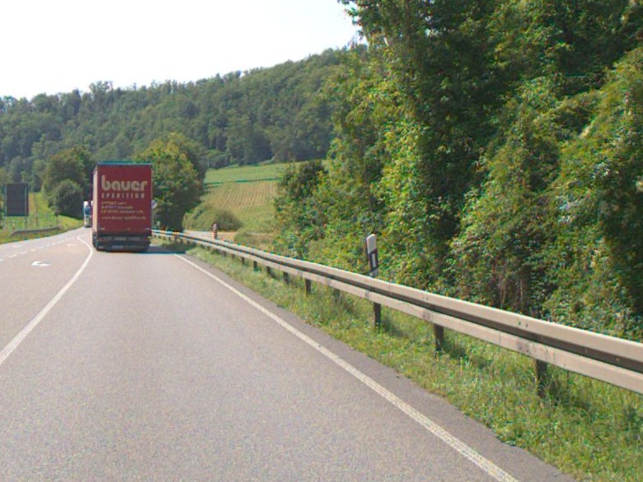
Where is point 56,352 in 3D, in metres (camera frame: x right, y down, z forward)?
(-3.10, 1.25, 16.50)

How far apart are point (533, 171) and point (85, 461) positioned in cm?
1895

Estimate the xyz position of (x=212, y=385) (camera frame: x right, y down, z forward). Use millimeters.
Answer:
(-1036, 1301, 13495)

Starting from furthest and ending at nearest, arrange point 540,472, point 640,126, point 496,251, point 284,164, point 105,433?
point 284,164, point 496,251, point 640,126, point 105,433, point 540,472

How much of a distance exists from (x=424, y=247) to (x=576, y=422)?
898 inches

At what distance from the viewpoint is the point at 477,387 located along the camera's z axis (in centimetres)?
1244

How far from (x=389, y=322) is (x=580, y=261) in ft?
21.1

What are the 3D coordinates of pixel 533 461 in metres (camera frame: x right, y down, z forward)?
(1.37, 1.36, 9.48)

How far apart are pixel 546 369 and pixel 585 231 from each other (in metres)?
14.2

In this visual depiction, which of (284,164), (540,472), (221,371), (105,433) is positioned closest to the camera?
(540,472)

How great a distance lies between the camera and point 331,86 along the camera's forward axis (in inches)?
1799

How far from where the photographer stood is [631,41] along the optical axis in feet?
96.6

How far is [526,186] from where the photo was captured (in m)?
27.1

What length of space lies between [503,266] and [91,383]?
14633 mm

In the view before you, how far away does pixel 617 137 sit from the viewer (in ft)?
72.6

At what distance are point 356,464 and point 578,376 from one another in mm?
3213

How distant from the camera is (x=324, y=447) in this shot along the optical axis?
9.90 meters

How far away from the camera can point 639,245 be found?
22182 mm

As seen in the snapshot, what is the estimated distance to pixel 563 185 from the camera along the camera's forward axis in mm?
25980

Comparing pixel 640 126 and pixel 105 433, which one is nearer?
pixel 105 433

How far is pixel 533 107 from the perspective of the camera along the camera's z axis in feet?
95.1

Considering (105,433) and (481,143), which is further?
(481,143)

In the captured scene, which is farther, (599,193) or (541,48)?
(541,48)
